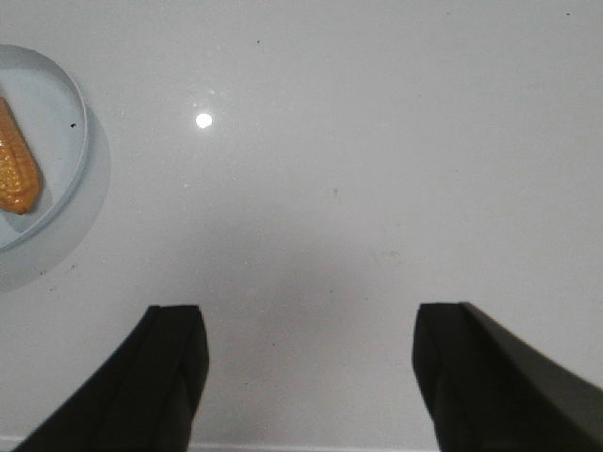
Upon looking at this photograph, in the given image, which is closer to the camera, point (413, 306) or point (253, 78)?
point (413, 306)

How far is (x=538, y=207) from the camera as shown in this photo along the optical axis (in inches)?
13.41

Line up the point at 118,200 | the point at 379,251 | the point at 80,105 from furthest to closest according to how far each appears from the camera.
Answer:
the point at 80,105 → the point at 118,200 → the point at 379,251

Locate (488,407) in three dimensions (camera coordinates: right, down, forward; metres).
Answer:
(0.032, 0.032, 0.078)

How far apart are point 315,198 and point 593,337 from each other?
0.689 ft

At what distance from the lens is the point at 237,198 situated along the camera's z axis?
1.160 feet

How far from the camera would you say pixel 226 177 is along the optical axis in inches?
14.15

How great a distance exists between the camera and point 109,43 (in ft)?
1.32

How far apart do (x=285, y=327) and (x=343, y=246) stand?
7.1 cm

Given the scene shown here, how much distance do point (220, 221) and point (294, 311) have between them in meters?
0.09

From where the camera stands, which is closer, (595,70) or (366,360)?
(366,360)

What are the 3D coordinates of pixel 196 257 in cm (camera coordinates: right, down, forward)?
(-7.5, 3.1, 34.1)

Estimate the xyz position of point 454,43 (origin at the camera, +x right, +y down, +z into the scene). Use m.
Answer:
(0.130, -0.142, 0.388)

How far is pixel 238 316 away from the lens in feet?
1.07

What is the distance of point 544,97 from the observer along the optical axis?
0.37 meters

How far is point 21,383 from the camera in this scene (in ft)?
1.05

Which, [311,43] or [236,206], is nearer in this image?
[236,206]

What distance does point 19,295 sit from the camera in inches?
13.31

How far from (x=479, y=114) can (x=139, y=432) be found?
35.6 centimetres

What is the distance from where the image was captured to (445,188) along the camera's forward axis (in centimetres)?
34.9

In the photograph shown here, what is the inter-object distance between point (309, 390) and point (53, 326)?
0.18m

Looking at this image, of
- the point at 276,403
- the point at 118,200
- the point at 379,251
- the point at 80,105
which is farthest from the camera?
the point at 80,105

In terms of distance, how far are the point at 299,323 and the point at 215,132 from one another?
16.4cm
